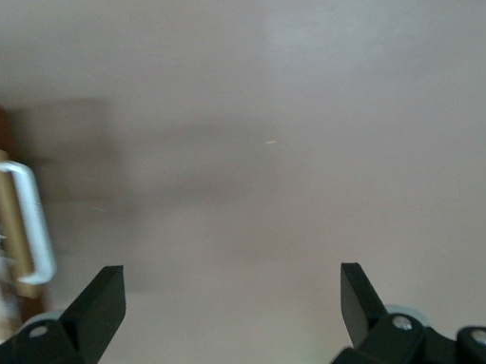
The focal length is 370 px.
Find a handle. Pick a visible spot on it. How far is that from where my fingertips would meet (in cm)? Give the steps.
Where the fingertips would meet: at (233, 271), depth ≈ 16.4 cm
Handle: at (33, 220), depth ≈ 48.5 cm
Forward = object depth − fingertip depth = 48.5 − 16.4 = 32.1 cm
Right of the fingertips ≈ -28.6 cm
Down from the fingertips ≈ 5.2 cm
Straight-line distance = √(forward² + right² + down²) = √(32.1² + (-28.6)² + 5.2²) = 43.3 cm
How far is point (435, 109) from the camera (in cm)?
58.8
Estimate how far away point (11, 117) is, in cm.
61.4
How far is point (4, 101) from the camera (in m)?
0.609
